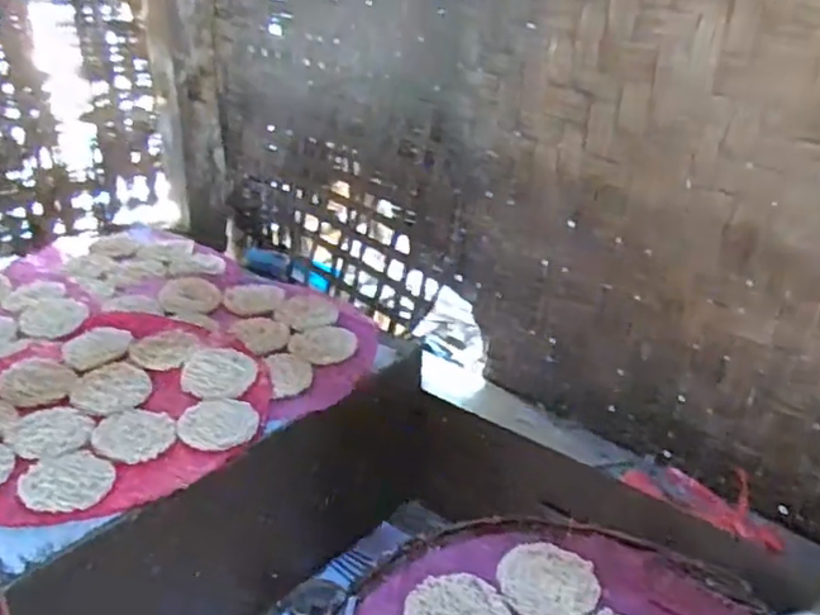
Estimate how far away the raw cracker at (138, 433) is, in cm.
75.3
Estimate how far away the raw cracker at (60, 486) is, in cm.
69.1
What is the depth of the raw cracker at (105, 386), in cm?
82.4
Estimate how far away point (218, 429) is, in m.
0.770
